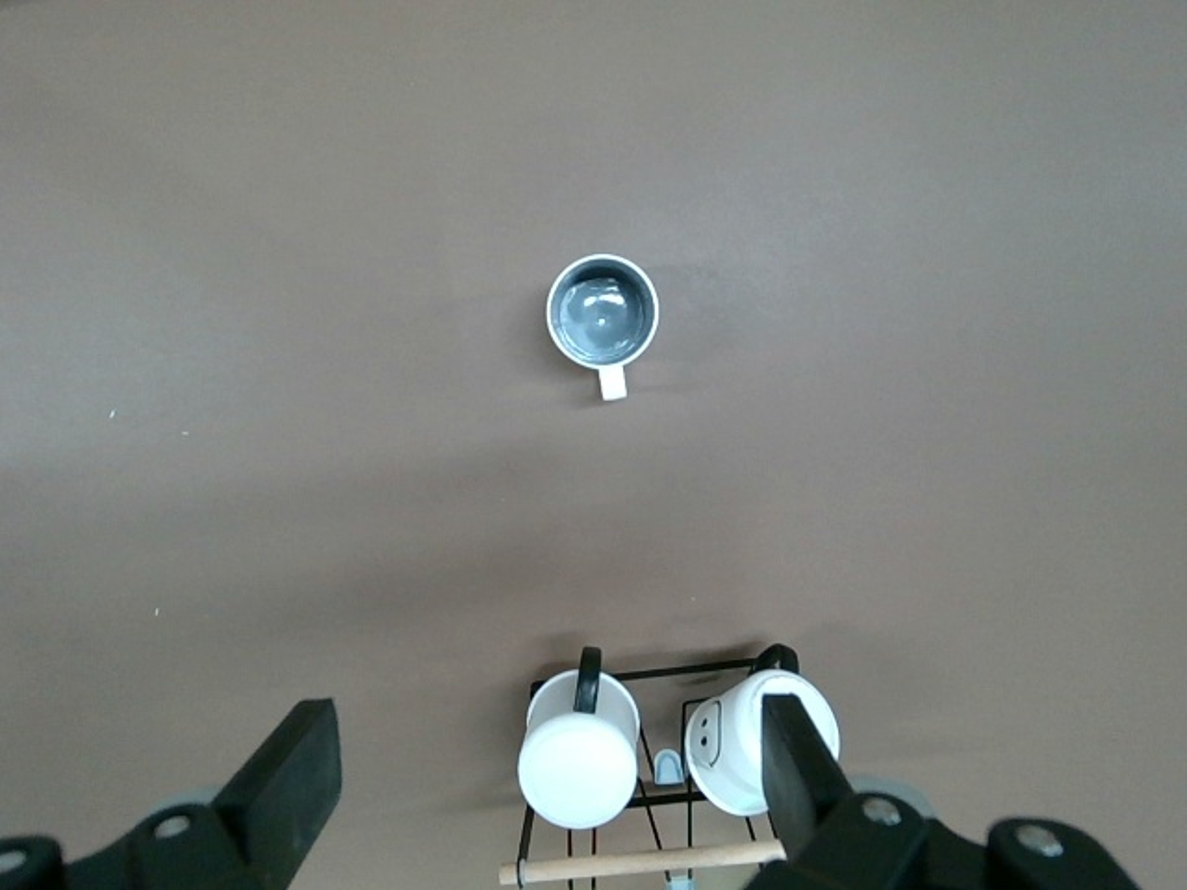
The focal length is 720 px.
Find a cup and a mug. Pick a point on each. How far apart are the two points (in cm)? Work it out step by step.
Cup: pixel (579, 761), depth ≈ 52.4 cm
Mug: pixel (724, 733), depth ≈ 54.4 cm
Difference in the image plane ≈ 11.0 cm
Depth difference = 54.4 - 52.4 = 2.0 cm
Straight-line distance = √(difference in the image plane² + depth difference²) = √(11.0² + 2.0²) = 11.2 cm
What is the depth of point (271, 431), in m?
0.636
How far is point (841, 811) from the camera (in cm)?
10.6
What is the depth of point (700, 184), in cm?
60.0
